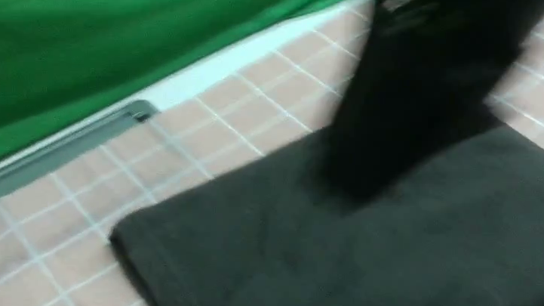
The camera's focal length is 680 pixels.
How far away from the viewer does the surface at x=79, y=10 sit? 57.8 centimeters
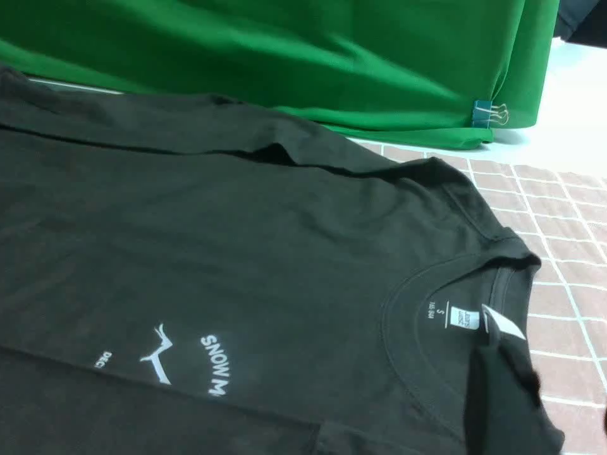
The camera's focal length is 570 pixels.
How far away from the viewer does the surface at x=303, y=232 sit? 46.1 centimeters
